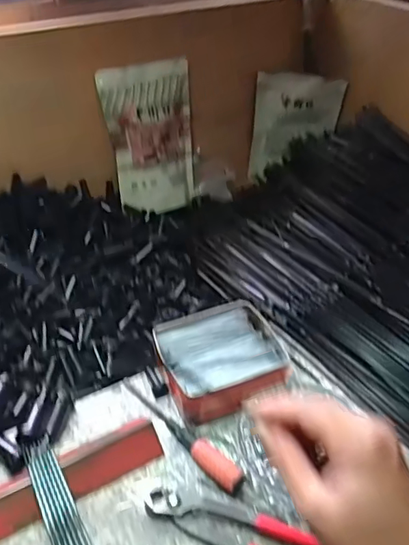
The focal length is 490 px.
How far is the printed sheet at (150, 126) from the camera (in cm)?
73.9
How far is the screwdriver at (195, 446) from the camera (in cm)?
47.9
